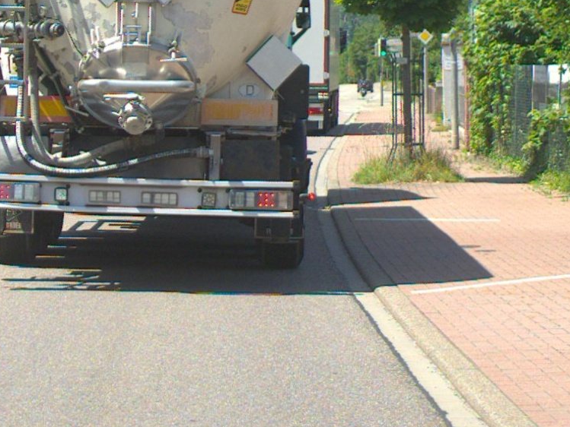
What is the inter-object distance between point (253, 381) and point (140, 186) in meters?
4.78

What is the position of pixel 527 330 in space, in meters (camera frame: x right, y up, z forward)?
(1.45, -0.70, 15.73)

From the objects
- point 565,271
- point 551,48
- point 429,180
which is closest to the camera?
point 565,271

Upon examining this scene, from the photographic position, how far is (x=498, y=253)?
22553 mm

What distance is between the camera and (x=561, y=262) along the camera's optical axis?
21100 mm

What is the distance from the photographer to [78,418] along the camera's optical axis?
38.6ft

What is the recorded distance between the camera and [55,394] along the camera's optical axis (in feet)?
41.9

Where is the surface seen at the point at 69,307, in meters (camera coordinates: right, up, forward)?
(-1.44, -0.62, 17.39)

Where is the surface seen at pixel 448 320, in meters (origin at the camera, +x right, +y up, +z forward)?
(1.02, -0.67, 16.51)

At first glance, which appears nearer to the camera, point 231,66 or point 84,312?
point 84,312

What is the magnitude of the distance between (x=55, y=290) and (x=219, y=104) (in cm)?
180

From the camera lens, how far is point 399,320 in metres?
16.9

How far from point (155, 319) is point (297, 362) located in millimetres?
2412

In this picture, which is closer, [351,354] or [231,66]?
[351,354]

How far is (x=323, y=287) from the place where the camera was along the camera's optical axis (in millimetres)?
19561

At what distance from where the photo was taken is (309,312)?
57.1 feet

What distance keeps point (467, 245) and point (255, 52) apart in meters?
5.81

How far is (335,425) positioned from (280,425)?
36 cm

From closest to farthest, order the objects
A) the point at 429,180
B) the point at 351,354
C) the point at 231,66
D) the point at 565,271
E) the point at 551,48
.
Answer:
the point at 351,354 → the point at 231,66 → the point at 565,271 → the point at 429,180 → the point at 551,48

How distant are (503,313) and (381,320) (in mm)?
794

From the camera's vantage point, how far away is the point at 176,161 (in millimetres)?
18181

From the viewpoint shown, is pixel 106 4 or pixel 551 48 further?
pixel 551 48

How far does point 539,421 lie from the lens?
1154cm
